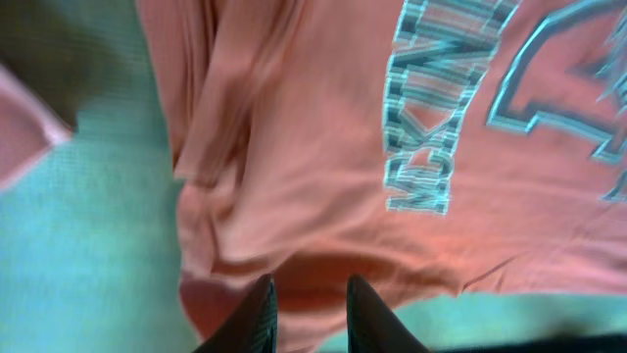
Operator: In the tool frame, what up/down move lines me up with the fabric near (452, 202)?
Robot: down 3.2 centimetres
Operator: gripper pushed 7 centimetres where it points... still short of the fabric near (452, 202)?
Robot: yes
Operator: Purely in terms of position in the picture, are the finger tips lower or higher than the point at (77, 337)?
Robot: higher
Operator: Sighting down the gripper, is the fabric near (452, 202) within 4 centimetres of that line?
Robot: no
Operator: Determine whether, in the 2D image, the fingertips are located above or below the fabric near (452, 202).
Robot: below
